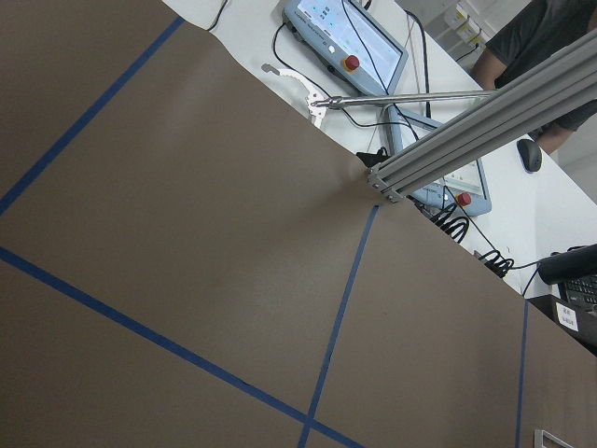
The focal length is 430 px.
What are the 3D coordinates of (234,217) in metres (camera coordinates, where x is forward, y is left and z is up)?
(0.551, 0.082, 0.011)

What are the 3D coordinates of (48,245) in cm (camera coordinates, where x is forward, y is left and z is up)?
(42.5, 24.6, -1.8)

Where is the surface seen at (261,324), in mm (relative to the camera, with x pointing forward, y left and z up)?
(523, 45, -118)

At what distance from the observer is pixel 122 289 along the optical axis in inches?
17.70

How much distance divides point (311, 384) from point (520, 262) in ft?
2.54

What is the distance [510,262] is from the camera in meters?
0.92

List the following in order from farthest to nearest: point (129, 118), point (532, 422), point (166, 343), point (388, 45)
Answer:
point (388, 45) → point (532, 422) → point (129, 118) → point (166, 343)

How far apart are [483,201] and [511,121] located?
1.695ft

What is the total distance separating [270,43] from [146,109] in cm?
40.4

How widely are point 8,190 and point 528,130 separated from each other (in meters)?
0.59

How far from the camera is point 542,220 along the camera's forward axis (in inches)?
47.93

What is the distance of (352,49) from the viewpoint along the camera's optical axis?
93.4 centimetres

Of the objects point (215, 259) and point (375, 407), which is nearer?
point (215, 259)

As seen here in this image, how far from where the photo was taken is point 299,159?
2.117 feet

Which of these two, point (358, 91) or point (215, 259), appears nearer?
point (215, 259)

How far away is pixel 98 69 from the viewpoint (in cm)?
51.6

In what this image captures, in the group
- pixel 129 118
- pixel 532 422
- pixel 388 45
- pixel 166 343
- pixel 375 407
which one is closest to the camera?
pixel 166 343

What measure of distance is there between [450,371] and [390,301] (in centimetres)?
14.9

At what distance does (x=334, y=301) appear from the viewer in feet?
1.95

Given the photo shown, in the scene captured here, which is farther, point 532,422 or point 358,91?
point 358,91

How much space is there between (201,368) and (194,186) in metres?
0.21

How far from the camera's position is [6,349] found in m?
0.38

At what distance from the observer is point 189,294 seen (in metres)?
0.49
